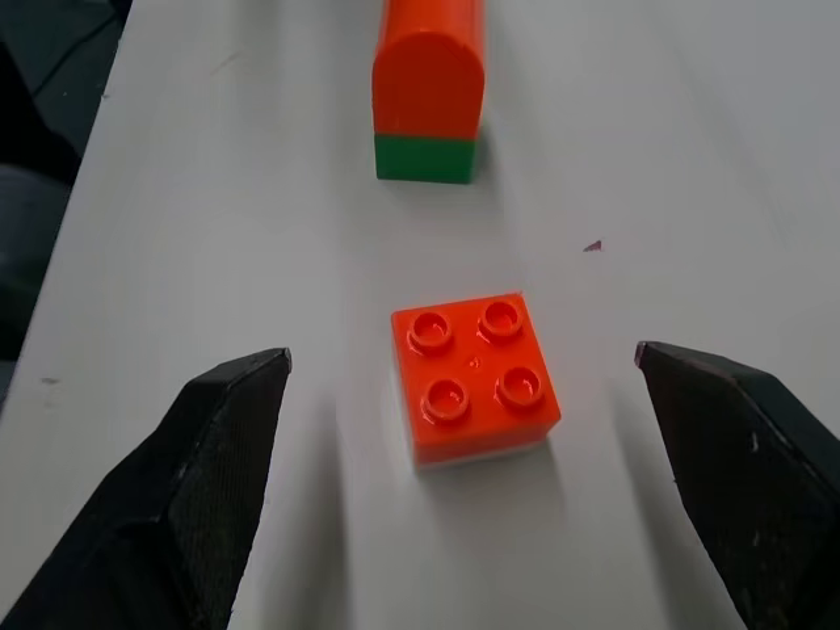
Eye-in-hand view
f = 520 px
Side to side, the width of the small orange brick at 477,383 is about 3.1cm.
The depth of the small orange brick at 477,383 is 11.0cm.
